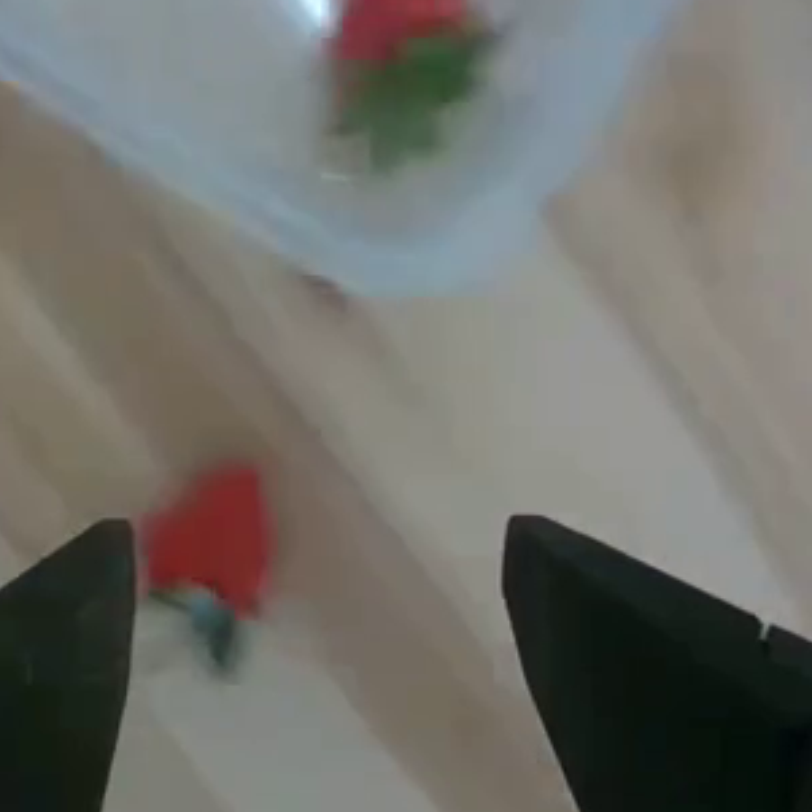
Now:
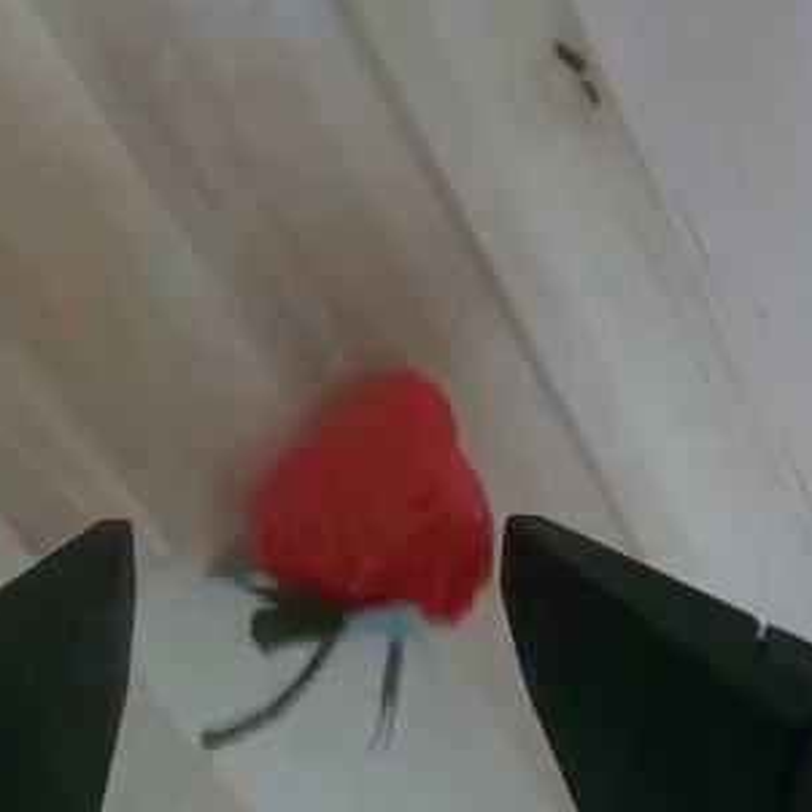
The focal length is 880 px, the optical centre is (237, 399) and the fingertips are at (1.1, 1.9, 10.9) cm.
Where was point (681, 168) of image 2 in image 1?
[406, 336]
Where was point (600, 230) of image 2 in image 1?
[359, 376]
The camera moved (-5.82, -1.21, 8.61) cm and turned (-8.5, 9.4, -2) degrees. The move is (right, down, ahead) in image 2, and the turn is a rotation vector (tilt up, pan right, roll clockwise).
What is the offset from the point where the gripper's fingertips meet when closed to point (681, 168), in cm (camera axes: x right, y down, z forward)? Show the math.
Match in image 1: (406, 336)
Lens distortion: small
Without the rotation = (406, 336) rotated by (8.5, -9.4, 2) degrees = (266, 208)
Disparity in x = 266 - 681 = -415 px
Pixels from centre = 266 - 237 = 29 px
Depth = (focal length * move right - pixels from centre * move ahead) / disparity = (880 * (-5.82) - 29 * 8.61) / (-415) = (-5121.6 - 249.69) / (-415) = -5371.29 / (-415) = 12.9 cm
Right of the camera = (x - centre x) * depth / focal length = (681 - 237) * 12.9 / 880 = 6.5 cm
Down from the camera = (y - centre y) * depth / focal length = (168 - 399) * 12.9 / 880 = -3.4 cm
Offset = (right, down, depth) - fingertips = (6.5, -3.4, 12.9) - (1.1, 1.9, 10.9) = (5.4, -5.3, 2.0) cm
Would the fingertips close on that exact spot? no
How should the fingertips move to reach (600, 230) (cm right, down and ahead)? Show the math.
Match in image 1: (359, 376)
Lens distortion: small
Without the rotation = (359, 376) rotated by (8.5, -9.4, 2) degrees = (217, 246)
Disparity in x = 217 - 600 = -383 px
Pixels from centre = 217 - 237 = -20 px
Depth = (focal length * move right - pixels from centre * move ahead) / disparity = (880 * (-5.82) - (-20) * 8.61) / (-383) = (-5121.6 - (-172.2)) / (-383) = -4949.4 / (-383) = 12.9 cm
Right of the camera = (x - centre x) * depth / focal length = (600 - 237) * 12.9 / 880 = 5.3 cm
Down from the camera = (y - centre y) * depth / focal length = (230 - 399) * 12.9 / 880 = -2.5 cm
Offset = (right, down, depth) - fingertips = (5.3, -2.5, 12.9) - (1.1, 1.9, 10.9) = (4.2, -4.4, 2.0) cm
Would the fingertips close on that exact spot? no
